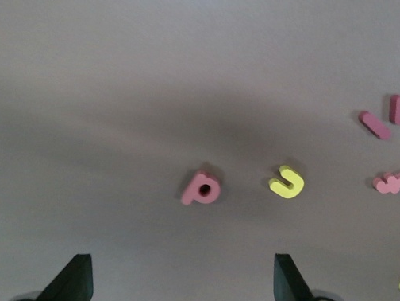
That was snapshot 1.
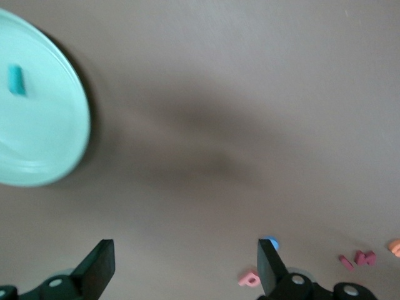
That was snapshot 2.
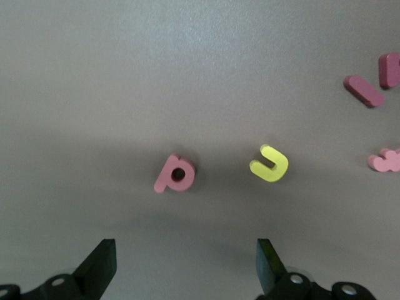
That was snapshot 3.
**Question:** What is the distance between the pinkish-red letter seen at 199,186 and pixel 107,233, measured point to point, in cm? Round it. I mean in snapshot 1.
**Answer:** Approx. 10 centimeters.

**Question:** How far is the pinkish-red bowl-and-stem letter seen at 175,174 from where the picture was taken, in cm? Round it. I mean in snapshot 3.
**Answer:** Approx. 19 centimeters.

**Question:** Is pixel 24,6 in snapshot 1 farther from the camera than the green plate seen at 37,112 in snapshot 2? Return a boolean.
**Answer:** False

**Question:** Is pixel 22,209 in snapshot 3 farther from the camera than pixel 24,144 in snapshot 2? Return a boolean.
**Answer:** False

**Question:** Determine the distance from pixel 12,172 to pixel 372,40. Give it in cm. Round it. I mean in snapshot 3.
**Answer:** Approx. 29 centimeters.

